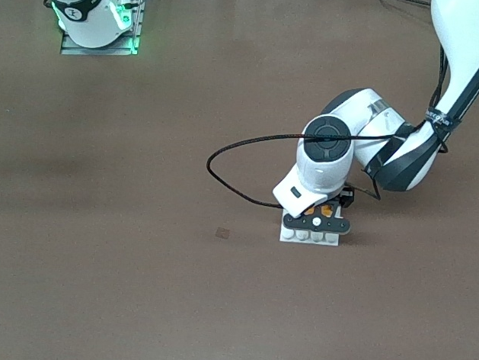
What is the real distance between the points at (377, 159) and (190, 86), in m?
0.662
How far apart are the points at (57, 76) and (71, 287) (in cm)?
54.8
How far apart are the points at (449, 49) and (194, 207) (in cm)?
66.2
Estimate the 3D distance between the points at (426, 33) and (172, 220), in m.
0.802
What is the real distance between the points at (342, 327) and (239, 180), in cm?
40.7
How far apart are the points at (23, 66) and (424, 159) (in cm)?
106.3
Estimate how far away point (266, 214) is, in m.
1.121
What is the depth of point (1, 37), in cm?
128.7
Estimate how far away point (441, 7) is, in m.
0.670
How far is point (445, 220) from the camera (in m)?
1.119
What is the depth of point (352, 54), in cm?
125.8
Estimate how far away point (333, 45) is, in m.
1.262
